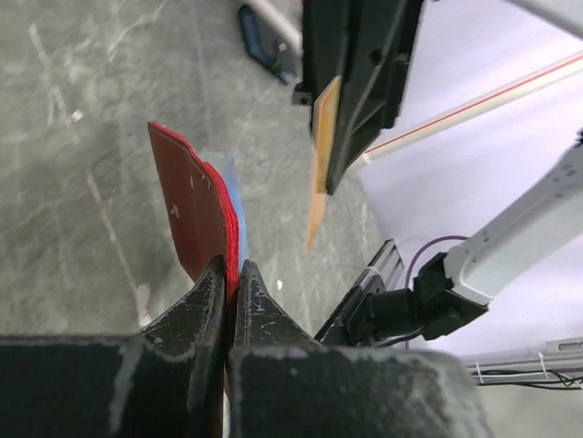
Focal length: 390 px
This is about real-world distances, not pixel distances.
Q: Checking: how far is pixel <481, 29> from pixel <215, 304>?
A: Around 0.767 metres, point to point.
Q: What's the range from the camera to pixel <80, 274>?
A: The depth is 0.218 metres.
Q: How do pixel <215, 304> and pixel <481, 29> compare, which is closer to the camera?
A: Looks like pixel <215, 304>.
